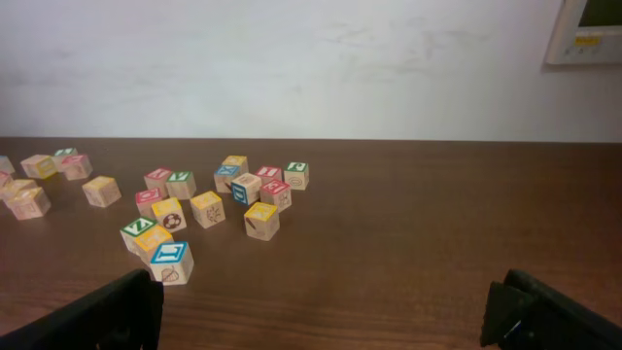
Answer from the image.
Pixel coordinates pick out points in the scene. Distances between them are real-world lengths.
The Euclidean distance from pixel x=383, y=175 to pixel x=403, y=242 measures 158 mm.
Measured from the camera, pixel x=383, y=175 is 498 mm away.
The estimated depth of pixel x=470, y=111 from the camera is 577 mm.
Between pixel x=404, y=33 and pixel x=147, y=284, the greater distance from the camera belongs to pixel x=404, y=33.
